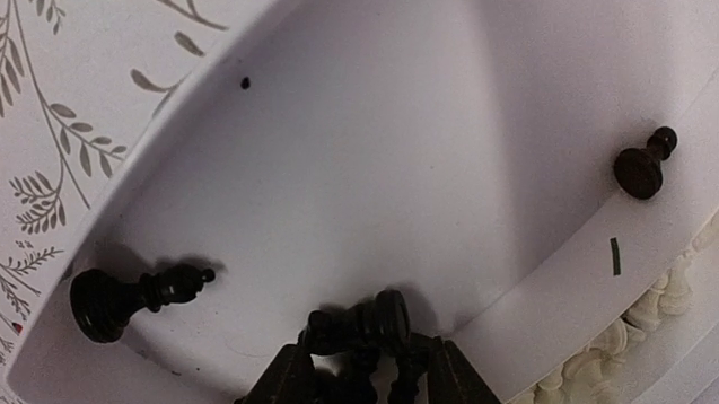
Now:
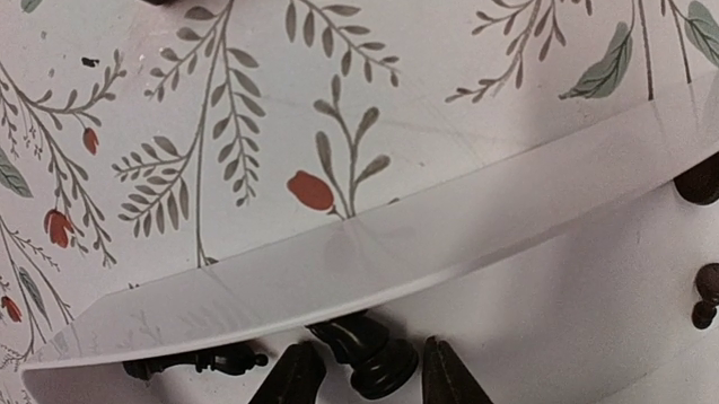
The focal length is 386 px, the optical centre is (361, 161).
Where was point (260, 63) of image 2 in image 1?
out of view
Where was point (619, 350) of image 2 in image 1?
[579, 72]
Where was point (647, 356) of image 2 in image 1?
[624, 80]
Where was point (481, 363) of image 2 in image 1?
[387, 119]
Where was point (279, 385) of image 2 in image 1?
on the gripper
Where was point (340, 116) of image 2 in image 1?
out of view
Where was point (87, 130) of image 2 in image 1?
out of view
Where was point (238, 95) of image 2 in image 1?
out of view
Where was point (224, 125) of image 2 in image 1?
out of view
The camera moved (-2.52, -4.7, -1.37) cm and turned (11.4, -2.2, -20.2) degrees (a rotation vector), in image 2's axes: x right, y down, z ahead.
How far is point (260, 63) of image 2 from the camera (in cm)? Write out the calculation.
Match in image 1: out of view, so can't triangulate
Depth ≈ 8.0 cm
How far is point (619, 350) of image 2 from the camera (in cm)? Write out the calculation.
Match in image 1: (579, 72)
Lens distortion: too large to triangulate
Depth ≈ 9.6 cm
